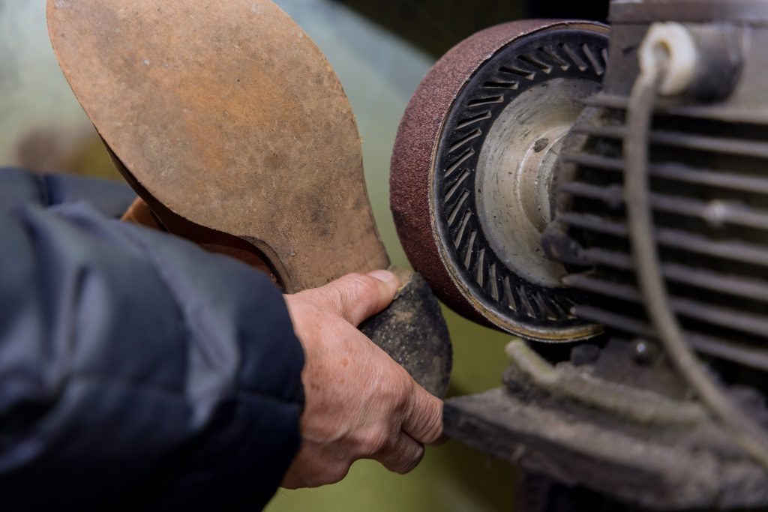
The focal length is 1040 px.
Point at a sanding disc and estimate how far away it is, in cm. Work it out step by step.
Position in the image: (492, 172)
Edges: (478, 319), (513, 22)
Size in the image = √((513 - 478)² + (319 - 22)²) = 299 px
True size ≈ 15.5 cm
Depth = focal length × true size / size in the image = 1040 × 15.5 / 299 = 53.9 cm
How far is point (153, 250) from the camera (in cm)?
40.4
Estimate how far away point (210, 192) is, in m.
0.502
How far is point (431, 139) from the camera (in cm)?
52.0
